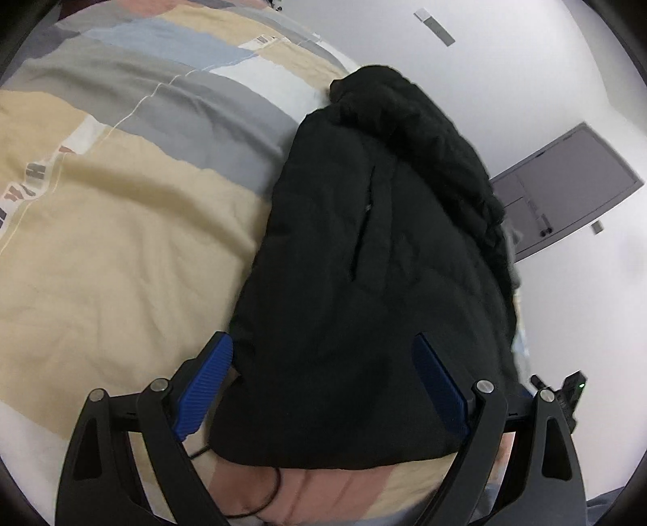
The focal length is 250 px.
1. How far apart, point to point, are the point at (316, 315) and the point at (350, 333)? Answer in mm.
About 22 millimetres
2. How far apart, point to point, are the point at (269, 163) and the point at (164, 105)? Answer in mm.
About 113 millimetres
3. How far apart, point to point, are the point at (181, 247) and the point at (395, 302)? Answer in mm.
About 139 millimetres
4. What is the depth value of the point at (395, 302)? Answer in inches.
About 6.3 inches
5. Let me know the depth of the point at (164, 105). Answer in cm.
About 14.6 centimetres
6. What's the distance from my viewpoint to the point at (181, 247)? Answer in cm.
About 13.0 centimetres
